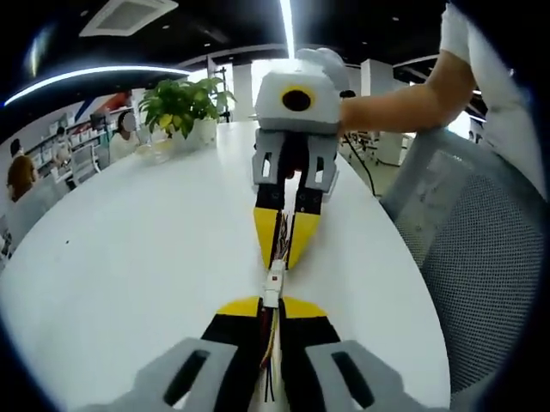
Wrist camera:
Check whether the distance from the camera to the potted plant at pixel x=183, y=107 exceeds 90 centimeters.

no

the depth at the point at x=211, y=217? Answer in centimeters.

25.3 centimeters or so.

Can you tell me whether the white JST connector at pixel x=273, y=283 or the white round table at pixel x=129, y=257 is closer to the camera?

The white JST connector is closest.

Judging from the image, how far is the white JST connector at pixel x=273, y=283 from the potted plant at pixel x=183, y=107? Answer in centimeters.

Straight line: 64.2 centimeters.

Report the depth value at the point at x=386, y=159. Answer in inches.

The camera is 125.3 inches from the point at x=386, y=159.

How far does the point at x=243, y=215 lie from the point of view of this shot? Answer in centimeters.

25.4 centimeters or so.

